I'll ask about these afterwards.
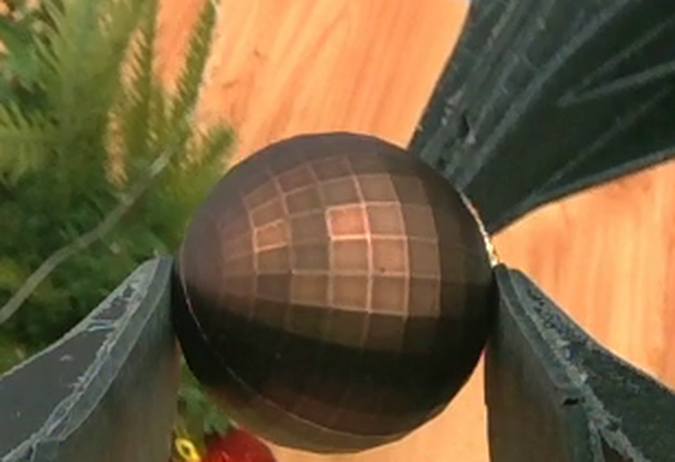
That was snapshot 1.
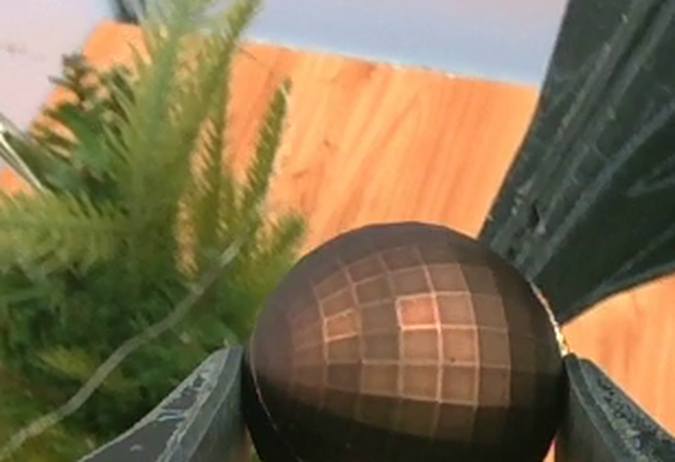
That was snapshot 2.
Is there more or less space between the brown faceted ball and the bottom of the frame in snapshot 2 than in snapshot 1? Less.
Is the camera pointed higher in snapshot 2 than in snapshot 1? Yes.
